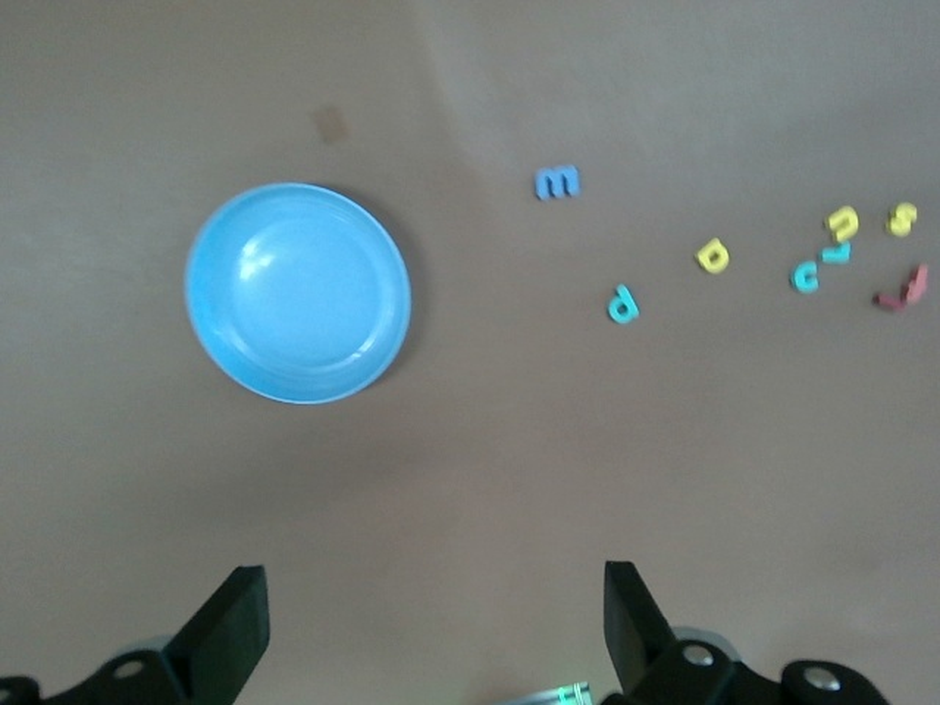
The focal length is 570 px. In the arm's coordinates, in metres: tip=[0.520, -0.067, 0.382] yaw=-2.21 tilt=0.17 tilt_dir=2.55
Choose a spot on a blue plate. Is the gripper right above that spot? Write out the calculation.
Blue plate: at (298, 291)
Going straight down, the gripper lands at: (459, 321)
Offset right in the picture: about -0.148 m
Offset up in the picture: about 0.032 m
Picture right, in the arm's axes = (cos(yaw), sin(yaw)) = (cos(-2.21), sin(-2.21)) = (-0.597, -0.803)
Picture up, in the arm's axes = (-sin(yaw), cos(yaw)) = (0.803, -0.597)
Move = offset right * picture right + offset up * picture up = -0.148 * (-0.597, -0.803) + 0.032 * (0.803, -0.597) = (0.114, 0.100) m
New position = tip + move = (0.520, -0.067) + (0.114, 0.100) = (0.634, 0.033) m
Length of the move = sqrt(0.114^2 + 0.100^2) = 0.152 m
Lined up (within 0.02 m)? 0.152 >= 0.02, so no
